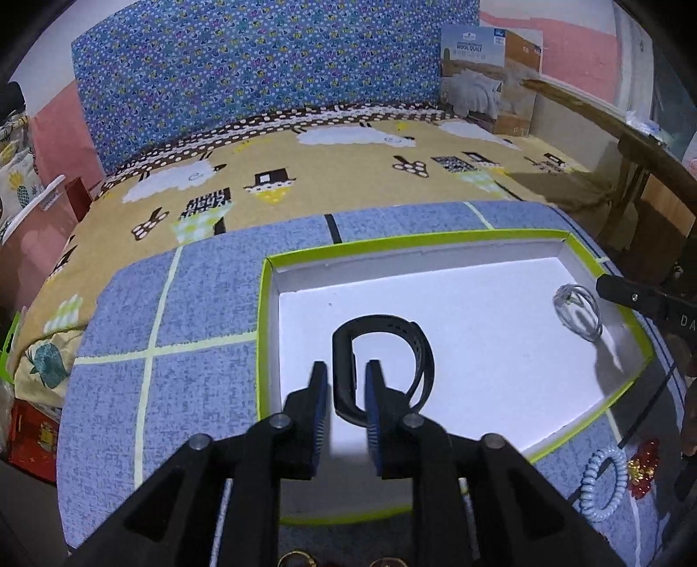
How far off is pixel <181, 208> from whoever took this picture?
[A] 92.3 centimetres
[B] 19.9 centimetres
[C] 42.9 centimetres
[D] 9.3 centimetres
[C]

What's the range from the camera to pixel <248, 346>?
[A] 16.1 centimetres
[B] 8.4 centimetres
[A]

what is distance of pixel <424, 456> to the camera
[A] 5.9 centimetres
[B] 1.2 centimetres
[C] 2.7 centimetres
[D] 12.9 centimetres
[A]

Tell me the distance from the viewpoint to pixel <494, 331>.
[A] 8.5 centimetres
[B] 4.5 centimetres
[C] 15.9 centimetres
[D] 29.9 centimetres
[C]

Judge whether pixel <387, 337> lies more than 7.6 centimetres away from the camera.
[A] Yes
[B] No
[A]

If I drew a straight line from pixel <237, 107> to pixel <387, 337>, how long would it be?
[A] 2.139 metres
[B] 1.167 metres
[B]

